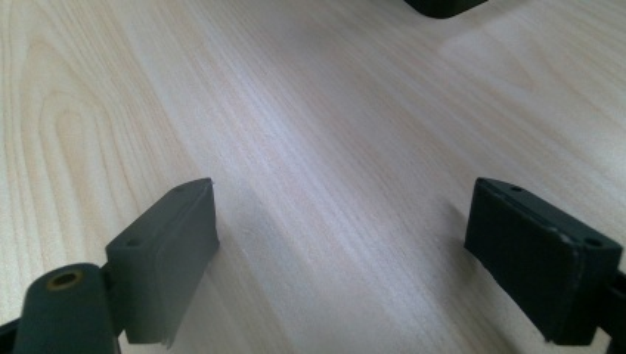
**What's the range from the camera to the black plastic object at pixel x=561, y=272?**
Approximately 69 mm.

